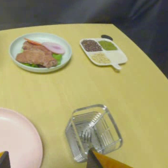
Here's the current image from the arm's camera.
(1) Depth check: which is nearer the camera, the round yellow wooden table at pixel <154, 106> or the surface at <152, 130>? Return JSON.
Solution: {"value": "surface at <152, 130>"}
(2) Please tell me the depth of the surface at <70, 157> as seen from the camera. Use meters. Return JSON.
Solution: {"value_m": 0.300}
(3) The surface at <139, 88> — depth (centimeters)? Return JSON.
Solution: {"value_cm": 50.5}
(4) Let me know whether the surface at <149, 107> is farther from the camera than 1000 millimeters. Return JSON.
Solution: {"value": false}
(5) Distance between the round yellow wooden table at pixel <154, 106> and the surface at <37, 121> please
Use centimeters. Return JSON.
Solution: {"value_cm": 36.0}
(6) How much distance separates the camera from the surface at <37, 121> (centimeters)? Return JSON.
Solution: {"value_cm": 33.8}
